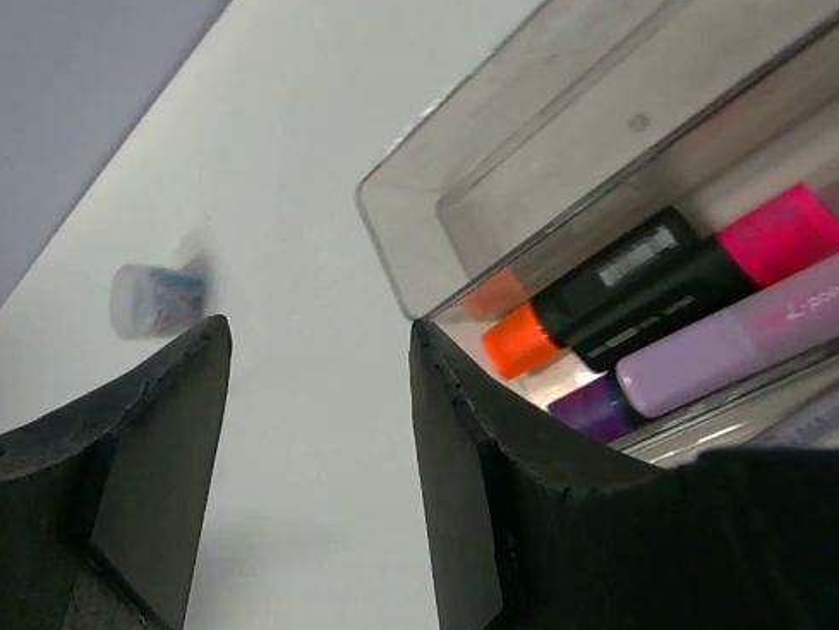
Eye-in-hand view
Does reaching the magenta marker near <829, 299> mean moving the hand left or right?
right
Depth estimate for the magenta marker near <829, 299>, please.
220 millimeters
